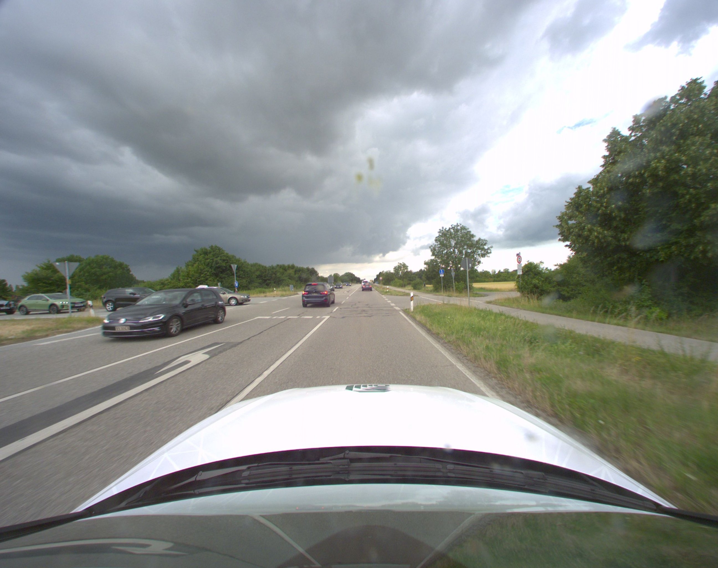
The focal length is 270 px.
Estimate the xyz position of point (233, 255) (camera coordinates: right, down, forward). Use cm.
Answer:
(-2864, -587, 5892)

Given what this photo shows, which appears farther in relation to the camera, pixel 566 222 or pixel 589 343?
pixel 566 222

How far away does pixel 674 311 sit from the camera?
10057 mm

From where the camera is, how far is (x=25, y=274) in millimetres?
36323

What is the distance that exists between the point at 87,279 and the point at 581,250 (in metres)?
60.8

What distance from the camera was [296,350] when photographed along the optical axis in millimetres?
6289

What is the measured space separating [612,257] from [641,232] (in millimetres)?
1309

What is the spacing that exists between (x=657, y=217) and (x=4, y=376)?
1755cm

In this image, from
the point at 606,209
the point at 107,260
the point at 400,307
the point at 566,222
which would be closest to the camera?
the point at 606,209

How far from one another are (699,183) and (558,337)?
7159mm

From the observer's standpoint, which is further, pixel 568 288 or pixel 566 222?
pixel 568 288

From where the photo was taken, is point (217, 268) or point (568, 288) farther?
point (217, 268)

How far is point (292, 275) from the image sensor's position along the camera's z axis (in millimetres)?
62737

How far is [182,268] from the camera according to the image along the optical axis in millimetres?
46217

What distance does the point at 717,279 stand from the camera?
11.5 m

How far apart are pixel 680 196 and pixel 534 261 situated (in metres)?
11.0

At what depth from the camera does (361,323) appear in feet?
33.4

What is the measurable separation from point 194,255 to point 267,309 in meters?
43.0

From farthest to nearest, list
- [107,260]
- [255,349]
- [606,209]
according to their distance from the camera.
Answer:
[107,260]
[606,209]
[255,349]

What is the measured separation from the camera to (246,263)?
54.2 meters

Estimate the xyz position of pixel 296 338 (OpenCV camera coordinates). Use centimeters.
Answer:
(-192, 157, 766)

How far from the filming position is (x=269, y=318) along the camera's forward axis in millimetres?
12164

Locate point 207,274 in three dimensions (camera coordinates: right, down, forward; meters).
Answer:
(-27.43, -1.36, 47.23)
